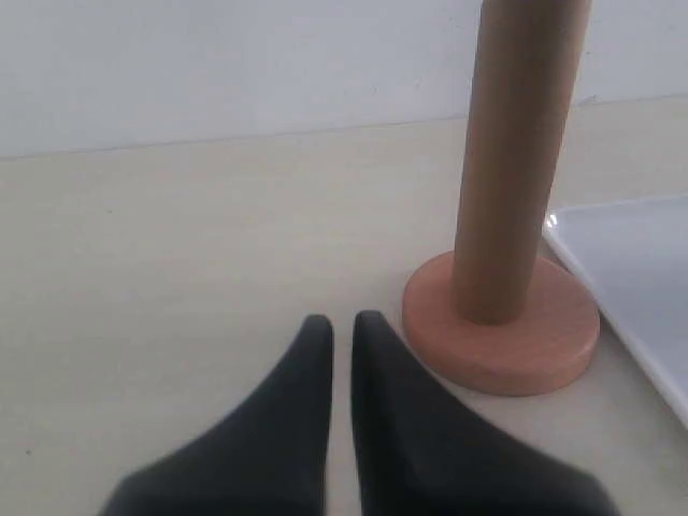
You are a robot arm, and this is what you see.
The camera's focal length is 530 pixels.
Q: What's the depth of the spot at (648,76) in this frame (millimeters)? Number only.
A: 673
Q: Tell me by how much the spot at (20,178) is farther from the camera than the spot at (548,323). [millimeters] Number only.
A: 290
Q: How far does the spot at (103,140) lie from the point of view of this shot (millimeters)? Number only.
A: 659
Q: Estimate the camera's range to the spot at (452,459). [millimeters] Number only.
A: 61
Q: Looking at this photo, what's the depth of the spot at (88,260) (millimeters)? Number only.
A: 467
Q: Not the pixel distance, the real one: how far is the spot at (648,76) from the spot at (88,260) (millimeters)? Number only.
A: 679
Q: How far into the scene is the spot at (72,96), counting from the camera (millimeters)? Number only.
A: 625
